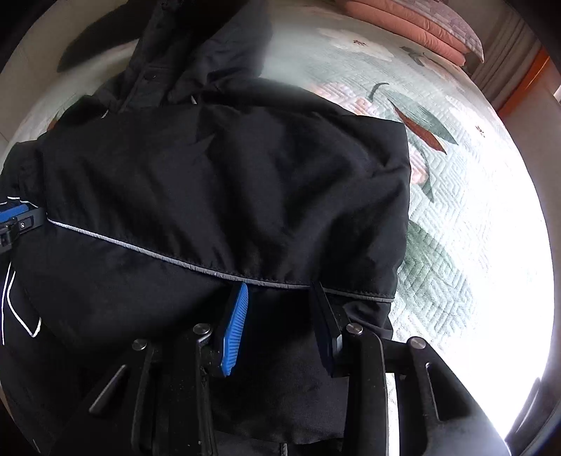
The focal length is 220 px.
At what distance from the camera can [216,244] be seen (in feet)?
0.400

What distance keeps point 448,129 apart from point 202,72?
0.383 metres

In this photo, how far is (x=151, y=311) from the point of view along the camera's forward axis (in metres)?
0.105

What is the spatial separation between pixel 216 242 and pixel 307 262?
0.054 meters

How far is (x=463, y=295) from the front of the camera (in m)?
0.168

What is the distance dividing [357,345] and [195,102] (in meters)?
0.231

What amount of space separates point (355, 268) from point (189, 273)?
0.095 m

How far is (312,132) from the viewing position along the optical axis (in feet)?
0.456

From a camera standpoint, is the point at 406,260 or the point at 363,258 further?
the point at 406,260

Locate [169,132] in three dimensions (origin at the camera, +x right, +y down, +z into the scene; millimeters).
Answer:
(-83, -76, 133)

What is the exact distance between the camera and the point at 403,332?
0.152 m

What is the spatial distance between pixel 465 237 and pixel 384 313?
0.597 feet

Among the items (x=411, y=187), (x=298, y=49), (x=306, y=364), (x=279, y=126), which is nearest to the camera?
(x=306, y=364)

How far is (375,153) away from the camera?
141mm

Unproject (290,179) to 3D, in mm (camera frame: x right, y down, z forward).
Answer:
(6, -35, 134)

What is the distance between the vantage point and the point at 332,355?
0.226 feet

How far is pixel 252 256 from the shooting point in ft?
0.397

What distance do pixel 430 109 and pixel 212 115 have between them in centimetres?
36.2

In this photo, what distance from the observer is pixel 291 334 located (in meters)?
0.111

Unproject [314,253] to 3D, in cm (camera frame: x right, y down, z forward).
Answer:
(1.9, 1.1, 12.5)

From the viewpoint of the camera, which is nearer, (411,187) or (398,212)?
(398,212)

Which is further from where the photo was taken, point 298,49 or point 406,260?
point 298,49

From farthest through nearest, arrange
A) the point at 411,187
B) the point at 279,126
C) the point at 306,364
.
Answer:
1. the point at 411,187
2. the point at 279,126
3. the point at 306,364
